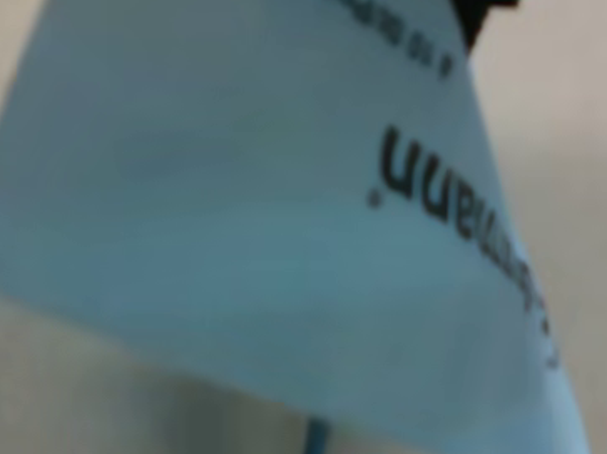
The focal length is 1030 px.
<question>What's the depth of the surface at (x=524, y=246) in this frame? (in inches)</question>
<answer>6.4 in.</answer>
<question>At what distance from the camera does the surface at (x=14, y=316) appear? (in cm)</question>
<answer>14.3 cm.</answer>
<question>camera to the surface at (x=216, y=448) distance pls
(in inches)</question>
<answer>5.1 in.</answer>
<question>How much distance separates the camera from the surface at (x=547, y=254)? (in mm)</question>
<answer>161 mm.</answer>
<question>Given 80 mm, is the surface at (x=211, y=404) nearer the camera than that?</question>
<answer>No.</answer>
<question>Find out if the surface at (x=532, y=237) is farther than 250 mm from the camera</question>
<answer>No.</answer>
